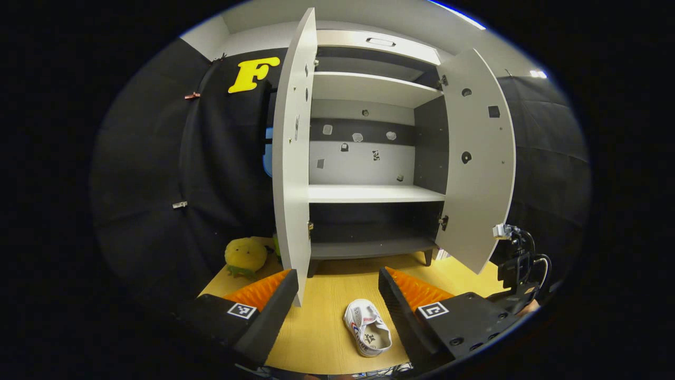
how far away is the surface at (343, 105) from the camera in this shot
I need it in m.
0.682 m
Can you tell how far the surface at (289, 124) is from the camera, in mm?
213 mm
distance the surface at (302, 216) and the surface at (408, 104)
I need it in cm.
72.3 cm
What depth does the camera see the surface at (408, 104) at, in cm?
64.3 cm
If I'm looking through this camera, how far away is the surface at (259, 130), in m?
0.733 m
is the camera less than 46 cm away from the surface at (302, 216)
Yes
